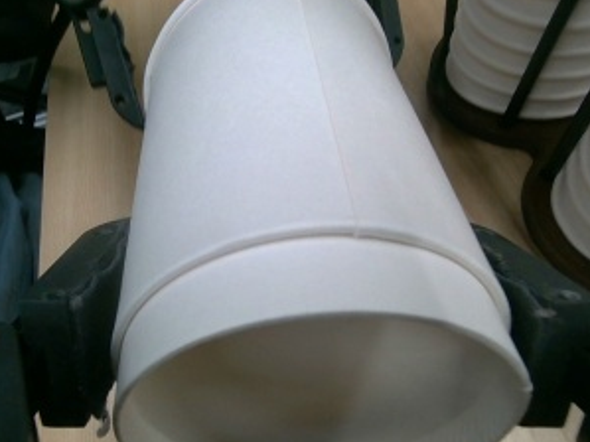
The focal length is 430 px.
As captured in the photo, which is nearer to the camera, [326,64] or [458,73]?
[326,64]

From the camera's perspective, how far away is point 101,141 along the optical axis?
0.29m

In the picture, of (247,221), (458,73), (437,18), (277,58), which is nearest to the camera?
(247,221)

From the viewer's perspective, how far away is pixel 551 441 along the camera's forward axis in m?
0.18

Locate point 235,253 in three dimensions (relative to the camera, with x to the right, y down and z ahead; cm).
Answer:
(-0.8, 0.4, 5.8)

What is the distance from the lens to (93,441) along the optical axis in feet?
0.64

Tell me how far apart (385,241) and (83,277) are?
1.96 inches

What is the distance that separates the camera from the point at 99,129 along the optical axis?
30.1cm

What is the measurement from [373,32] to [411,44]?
207 millimetres

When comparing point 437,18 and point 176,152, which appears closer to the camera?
point 176,152

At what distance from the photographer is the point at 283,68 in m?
0.08

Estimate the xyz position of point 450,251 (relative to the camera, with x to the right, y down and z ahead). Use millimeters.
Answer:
(22, 4, 64)

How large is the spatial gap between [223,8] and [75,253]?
0.207 ft

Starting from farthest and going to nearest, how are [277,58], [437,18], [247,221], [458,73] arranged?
1. [437,18]
2. [458,73]
3. [277,58]
4. [247,221]

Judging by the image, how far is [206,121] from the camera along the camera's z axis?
77 millimetres

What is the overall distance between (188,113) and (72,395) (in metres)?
0.05

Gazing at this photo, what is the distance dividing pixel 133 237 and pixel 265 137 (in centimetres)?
2.9

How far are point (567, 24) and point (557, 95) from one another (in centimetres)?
4.2

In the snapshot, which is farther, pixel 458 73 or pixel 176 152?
pixel 458 73

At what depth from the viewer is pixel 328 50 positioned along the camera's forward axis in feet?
0.29

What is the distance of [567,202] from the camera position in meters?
0.21

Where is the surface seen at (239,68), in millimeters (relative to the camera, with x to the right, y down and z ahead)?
(-11, -30, 82)

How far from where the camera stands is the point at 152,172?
0.258 ft
